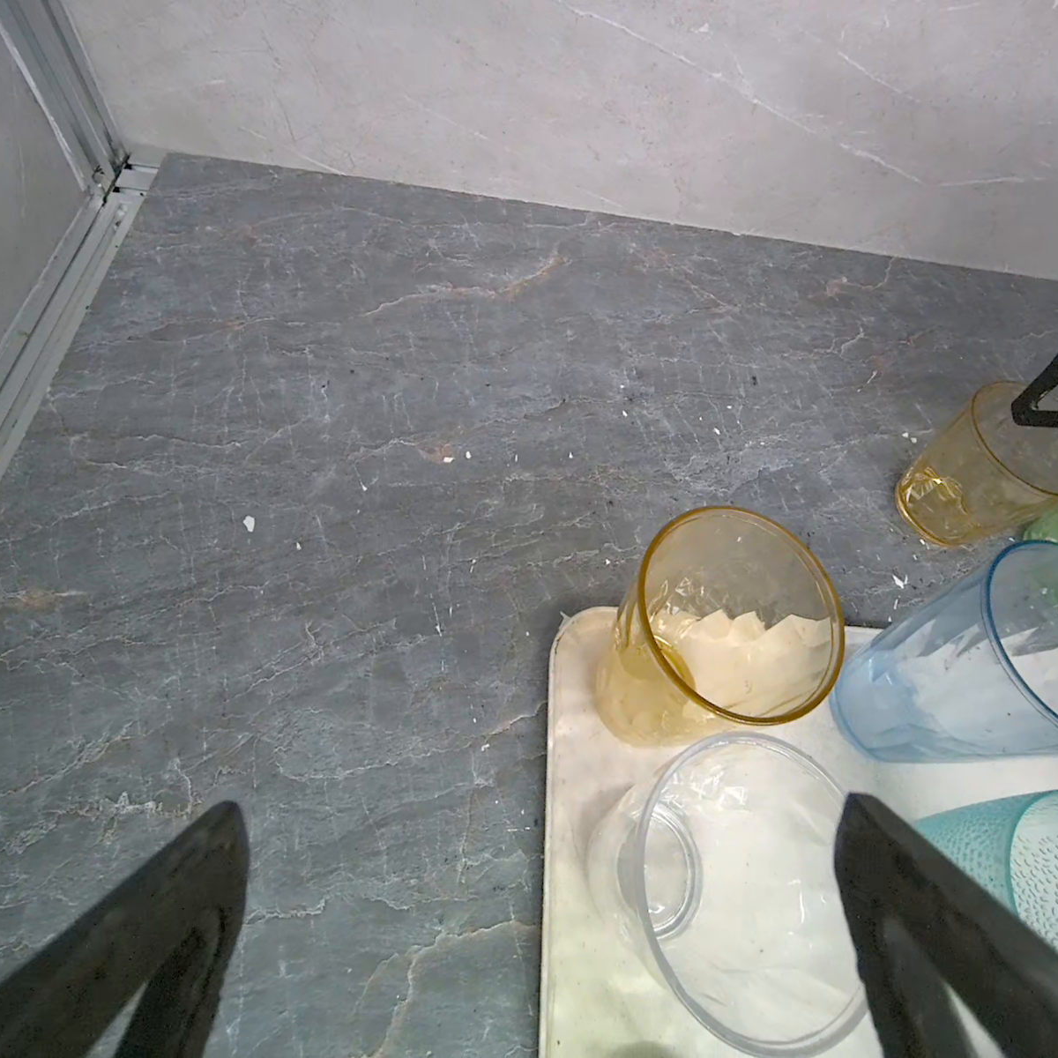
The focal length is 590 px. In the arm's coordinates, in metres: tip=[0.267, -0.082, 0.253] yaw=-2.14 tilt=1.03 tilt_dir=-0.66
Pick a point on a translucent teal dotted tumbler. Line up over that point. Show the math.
Translucent teal dotted tumbler: pixel (1053, 850)
Spot straight below the gripper: (469, 880)
Gap right in the picture ≈ 0.220 m
Gap up in the picture ≈ 0.007 m
Picture right, in the arm's axes = (cos(yaw), sin(yaw)) = (cos(-2.14), sin(-2.14)) = (-0.539, -0.842)
Picture up, in the arm's axes = (-sin(yaw), cos(yaw)) = (0.842, -0.539)
Move = gap right · picture right + gap up · picture up = 0.220 · (-0.539, -0.842) + 0.007 · (0.842, -0.539) = (-0.113, -0.189) m
New position = tip + move = (0.267, -0.082) + (-0.113, -0.189) = (0.154, -0.271) m
Distance to move = √((-0.113)² + (-0.189)²) = 0.220 m
Lined up before the move (within 0.02 m)? 0.220 ≥ 0.02, so no
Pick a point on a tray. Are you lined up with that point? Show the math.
Tray: pixel (612, 1011)
Spot straight below the gripper: (469, 880)
Gap right in the picture ≈ 0.070 m
Gap up in the picture ≈ -0.050 m
Picture right, in the arm's axes = (cos(yaw), sin(yaw)) = (cos(-2.14), sin(-2.14)) = (-0.539, -0.842)
Picture up, in the arm's axes = (-sin(yaw), cos(yaw)) = (0.842, -0.539)
Move = gap right · picture right + gap up · picture up = 0.070 · (-0.539, -0.842) + (-0.050) · (0.842, -0.539) = (-0.080, -0.032) m
New position = tip + move = (0.267, -0.082) + (-0.080, -0.032) = (0.187, -0.114) m
Distance to move = √((-0.080)² + (-0.032)²) = 0.086 m
Lined up (within 0.02 m)? 0.086 ≥ 0.02, so no
